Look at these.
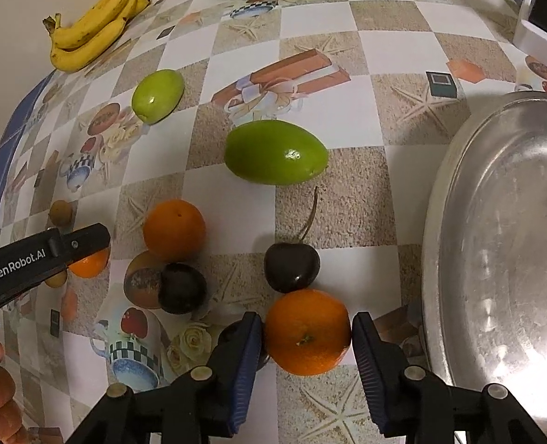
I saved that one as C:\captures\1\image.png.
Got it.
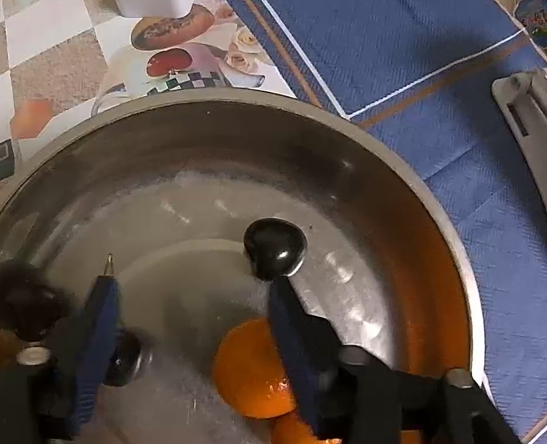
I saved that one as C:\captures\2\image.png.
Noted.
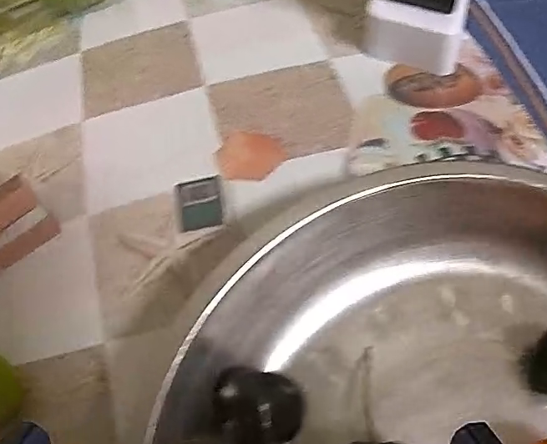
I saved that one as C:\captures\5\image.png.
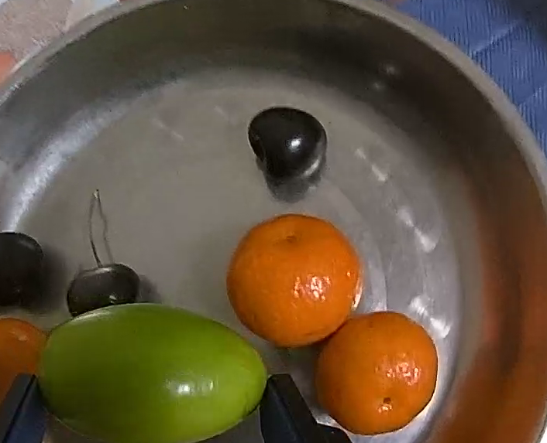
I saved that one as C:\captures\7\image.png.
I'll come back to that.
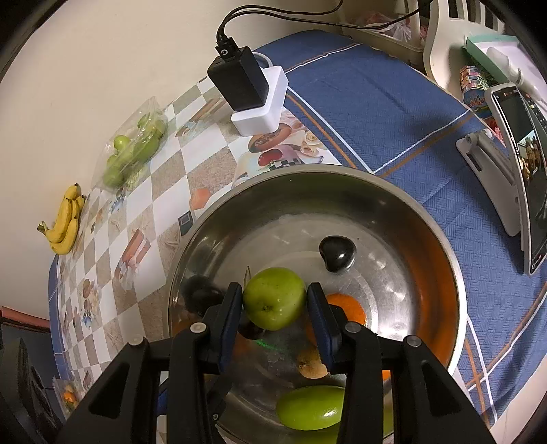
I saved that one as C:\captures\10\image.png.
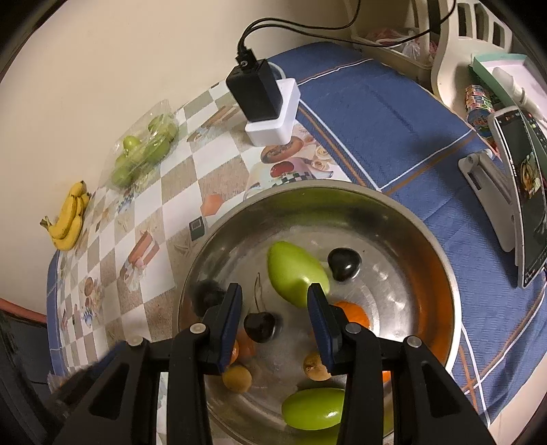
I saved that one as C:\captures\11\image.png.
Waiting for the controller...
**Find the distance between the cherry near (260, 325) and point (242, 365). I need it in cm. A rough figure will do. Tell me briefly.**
Somewhere around 5 cm.

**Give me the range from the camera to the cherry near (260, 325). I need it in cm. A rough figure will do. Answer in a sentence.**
It's about 15 cm away.

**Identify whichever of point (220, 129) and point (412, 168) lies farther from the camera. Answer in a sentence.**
Point (220, 129) is deeper.

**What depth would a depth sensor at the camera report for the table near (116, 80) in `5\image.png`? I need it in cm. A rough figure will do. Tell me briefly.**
27 cm from the camera.

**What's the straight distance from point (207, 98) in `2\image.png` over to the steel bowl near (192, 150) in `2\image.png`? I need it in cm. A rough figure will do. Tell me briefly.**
Just about 3 cm.

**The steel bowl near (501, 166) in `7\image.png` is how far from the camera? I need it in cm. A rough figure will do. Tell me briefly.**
Looks like 14 cm.

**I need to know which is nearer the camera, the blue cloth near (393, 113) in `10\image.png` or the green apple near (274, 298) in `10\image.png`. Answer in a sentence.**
The green apple is closer to the camera.

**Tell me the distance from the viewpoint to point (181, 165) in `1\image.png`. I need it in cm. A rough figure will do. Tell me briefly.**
About 20 cm from the camera.

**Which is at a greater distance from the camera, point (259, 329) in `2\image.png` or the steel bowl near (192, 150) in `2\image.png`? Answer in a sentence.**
The steel bowl near (192, 150) in `2\image.png` is further.

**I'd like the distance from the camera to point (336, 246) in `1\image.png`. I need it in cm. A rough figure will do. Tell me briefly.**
Depth: 15 cm.

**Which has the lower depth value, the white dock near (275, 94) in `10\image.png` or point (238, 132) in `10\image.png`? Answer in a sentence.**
The white dock near (275, 94) in `10\image.png` is nearer the lens.

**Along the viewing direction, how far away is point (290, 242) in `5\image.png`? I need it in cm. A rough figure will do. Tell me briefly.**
Looks like 18 cm.

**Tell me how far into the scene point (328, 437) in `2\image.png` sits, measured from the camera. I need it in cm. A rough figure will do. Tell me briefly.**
Somewhere near 7 cm.

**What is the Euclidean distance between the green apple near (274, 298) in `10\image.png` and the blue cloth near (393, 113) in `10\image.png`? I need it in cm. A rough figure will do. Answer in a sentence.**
I'd say 22 cm.

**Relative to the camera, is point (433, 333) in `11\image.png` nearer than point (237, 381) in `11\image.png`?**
Yes.

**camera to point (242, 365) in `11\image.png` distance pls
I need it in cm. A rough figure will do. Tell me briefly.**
16 cm, roughly.

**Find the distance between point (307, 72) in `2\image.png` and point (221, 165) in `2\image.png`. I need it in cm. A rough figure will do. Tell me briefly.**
Around 7 cm.

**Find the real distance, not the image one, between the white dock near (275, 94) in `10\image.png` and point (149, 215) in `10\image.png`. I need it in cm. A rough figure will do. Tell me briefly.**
About 23 cm.

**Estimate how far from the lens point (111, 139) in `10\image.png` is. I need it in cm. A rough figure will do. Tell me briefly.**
32 cm, roughly.

